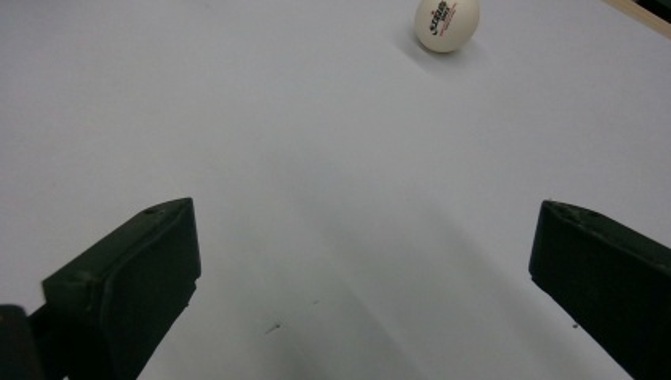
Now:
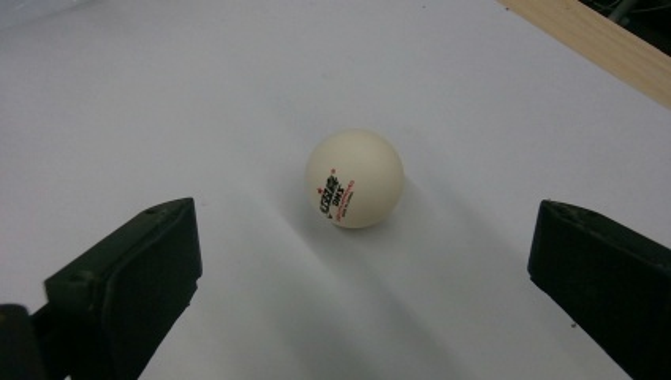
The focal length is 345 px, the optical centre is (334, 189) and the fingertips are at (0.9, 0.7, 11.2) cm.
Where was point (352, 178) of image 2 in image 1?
[454, 2]
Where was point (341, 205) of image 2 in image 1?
[446, 20]
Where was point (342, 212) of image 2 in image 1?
[446, 26]
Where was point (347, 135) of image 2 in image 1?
out of view
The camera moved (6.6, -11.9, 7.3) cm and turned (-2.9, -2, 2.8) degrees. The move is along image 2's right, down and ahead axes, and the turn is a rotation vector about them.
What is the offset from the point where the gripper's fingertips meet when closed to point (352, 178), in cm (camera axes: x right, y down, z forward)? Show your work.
Match in image 1: (454, 2)
Lens distortion: small
Corrected for the turn = (454, 2) rotated by (2.9, 2, -2.8) degrees = (461, -30)
Parallax in y = -30 - 178 = -208 px
Pixels from centre = -30 - 189 = -219 px
Depth = (focal length × move down - pixels from centre × move ahead) / parallax = (345 × (-11.9) - (-219) × 7.3) / (-208) = (-4105.5 - (-1598.7)) / (-208) = -2506.8 / (-208) = 12.1 cm
Right of the camera = (x - centre x) × depth / focal length = (352 - 334) × 12.1 / 345 = 0.6 cm
Down from the camera = (y - centre y) × depth / focal length = (178 - 189) × 12.1 / 345 = -0.4 cm
Offset = (right, down, depth) - fingertips = (0.6, -0.4, 12.1) - (0.9, 0.7, 11.2) = (-0.3, -1.1, 0.9) cm
Would the fingertips close on that exact spot? maybe
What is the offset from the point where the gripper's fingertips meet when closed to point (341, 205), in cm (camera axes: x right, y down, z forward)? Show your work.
Match in image 1: (446, 20)
Lens distortion: small
Corrected for the turn = (446, 20) rotated by (2.9, 2, -2.8) degrees = (454, -10)
Parallax in y = -10 - 205 = -215 px
Pixels from centre = -10 - 189 = -199 px
Depth = (focal length × move down - pixels from centre × move ahead) / parallax = (345 × (-11.9) - (-199) × 7.3) / (-215) = (-4105.5 - (-1452.7)) / (-215) = -2652.8 / (-215) = 12.3 cm
Right of the camera = (x - centre x) × depth / focal length = (341 - 334) × 12.3 / 345 = 0.2 cm
Down from the camera = (y - centre y) × depth / focal length = (205 - 189) × 12.3 / 345 = 0.6 cm
Offset = (right, down, depth) - fingertips = (0.2, 0.6, 12.3) - (0.9, 0.7, 11.2) = (-0.7, -0.1, 1.1) cm
Would the fingertips close on that exact spot? maybe
